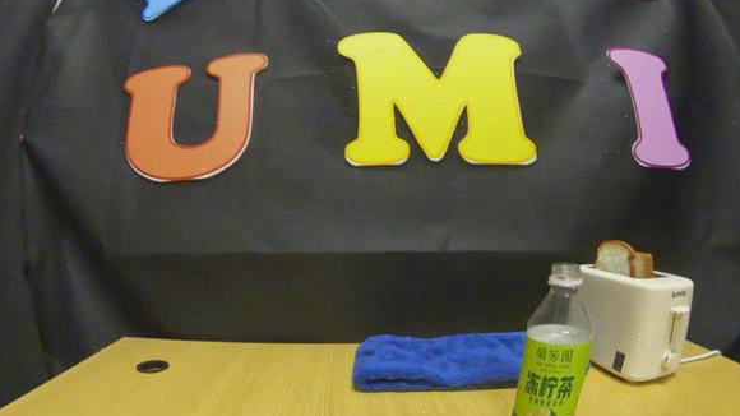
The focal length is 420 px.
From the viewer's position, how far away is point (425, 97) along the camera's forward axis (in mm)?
703

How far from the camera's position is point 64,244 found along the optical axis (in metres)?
0.670

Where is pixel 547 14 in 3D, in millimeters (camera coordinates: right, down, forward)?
(394, -482, 728)

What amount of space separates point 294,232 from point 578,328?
492 mm

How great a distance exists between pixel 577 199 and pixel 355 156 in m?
0.404

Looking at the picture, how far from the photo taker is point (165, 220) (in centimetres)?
67.3

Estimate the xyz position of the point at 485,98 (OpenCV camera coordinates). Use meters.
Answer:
(0.212, -0.228, 0.701)

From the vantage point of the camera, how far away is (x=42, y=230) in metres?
0.653

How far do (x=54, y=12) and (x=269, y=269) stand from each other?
98.3 centimetres

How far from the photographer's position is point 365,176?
2.257 ft

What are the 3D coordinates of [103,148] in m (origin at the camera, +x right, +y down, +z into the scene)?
(-0.522, -0.160, 0.692)

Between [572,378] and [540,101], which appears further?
[540,101]

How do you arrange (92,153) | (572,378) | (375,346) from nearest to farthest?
(572,378)
(375,346)
(92,153)

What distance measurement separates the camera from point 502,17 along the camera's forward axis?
0.732 meters

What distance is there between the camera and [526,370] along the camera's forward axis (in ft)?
0.953

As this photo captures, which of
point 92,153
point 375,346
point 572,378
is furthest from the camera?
point 92,153

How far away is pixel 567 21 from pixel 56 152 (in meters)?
1.114

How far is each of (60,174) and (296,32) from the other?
0.579 m

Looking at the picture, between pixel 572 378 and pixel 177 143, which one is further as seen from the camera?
pixel 177 143

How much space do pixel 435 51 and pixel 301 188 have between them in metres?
0.387

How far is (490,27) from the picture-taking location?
728 millimetres

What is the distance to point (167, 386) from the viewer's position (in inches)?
17.59
